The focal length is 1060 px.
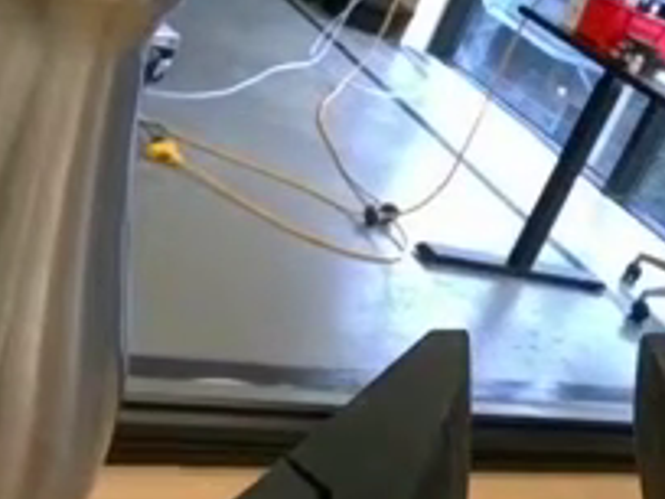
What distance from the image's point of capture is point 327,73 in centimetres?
443.5

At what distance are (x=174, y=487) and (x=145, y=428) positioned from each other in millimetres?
25

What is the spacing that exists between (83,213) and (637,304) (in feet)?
11.302

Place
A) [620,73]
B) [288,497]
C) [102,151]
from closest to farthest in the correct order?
[288,497], [102,151], [620,73]

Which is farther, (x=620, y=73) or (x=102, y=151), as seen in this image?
(x=620, y=73)

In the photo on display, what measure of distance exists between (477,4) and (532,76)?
1.925ft

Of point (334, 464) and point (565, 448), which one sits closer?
point (334, 464)

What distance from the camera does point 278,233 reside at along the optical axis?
2.862m

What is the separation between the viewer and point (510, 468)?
513 millimetres

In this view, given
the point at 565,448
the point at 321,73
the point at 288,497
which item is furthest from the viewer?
the point at 321,73

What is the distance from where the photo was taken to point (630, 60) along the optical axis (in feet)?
8.487

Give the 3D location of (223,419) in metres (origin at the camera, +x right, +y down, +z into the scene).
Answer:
(-0.042, 0.067, 0.430)

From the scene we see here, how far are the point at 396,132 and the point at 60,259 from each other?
3.975 metres

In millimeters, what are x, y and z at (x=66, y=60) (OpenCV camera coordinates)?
(-38, -28, 158)

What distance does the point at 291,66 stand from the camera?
4339 mm

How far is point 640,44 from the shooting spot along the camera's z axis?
2.644 metres

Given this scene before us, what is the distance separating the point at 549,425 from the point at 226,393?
0.584 ft

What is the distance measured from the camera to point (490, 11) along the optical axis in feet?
16.535

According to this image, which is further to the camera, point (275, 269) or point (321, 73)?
point (321, 73)

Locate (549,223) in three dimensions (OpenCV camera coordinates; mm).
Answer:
(680, -82, 3241)

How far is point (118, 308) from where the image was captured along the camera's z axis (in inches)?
7.25

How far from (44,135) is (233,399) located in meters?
0.289

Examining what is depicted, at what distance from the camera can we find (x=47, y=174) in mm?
164
